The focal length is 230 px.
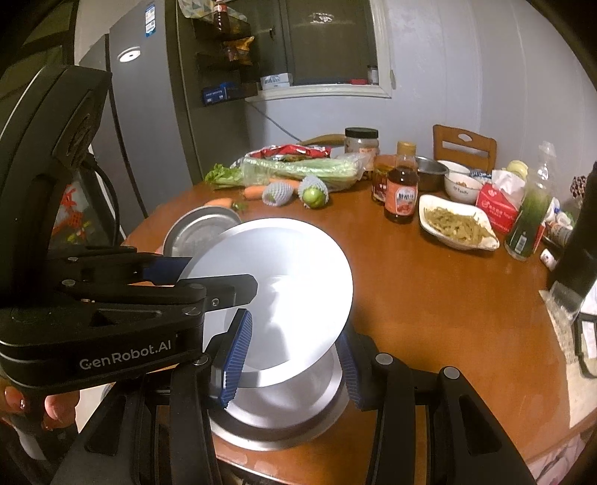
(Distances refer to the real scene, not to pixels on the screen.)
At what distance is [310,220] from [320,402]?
13.37 inches

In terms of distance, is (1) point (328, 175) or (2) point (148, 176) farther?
(2) point (148, 176)

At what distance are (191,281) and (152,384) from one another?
0.057 meters

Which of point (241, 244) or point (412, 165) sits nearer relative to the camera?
point (241, 244)

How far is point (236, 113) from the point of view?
1.205m

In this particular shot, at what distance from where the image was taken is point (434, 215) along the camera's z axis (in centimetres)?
38.7

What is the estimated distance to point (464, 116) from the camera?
3.084ft

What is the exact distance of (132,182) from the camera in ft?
3.511

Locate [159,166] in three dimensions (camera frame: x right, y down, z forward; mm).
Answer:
(-673, -440, 947)

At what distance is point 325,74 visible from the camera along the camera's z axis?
1.093 metres

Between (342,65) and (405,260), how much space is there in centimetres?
136.4

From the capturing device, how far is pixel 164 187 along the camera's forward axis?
1.025 meters

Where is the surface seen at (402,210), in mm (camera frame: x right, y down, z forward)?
(198, -81, 384)

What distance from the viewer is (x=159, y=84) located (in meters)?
0.661

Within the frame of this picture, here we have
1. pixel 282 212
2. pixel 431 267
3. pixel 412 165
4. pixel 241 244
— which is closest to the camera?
pixel 241 244

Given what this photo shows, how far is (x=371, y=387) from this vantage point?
2.63 inches

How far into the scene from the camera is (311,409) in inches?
5.66

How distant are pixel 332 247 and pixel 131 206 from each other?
1.561 metres

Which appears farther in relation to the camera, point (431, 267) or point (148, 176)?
point (148, 176)

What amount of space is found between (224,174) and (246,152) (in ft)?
3.259

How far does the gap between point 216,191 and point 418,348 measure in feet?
1.976

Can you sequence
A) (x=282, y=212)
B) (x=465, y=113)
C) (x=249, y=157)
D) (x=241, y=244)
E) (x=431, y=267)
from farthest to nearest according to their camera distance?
(x=465, y=113), (x=249, y=157), (x=282, y=212), (x=431, y=267), (x=241, y=244)

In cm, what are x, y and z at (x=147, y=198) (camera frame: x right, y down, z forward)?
(-85.4, -32.8, 111.2)
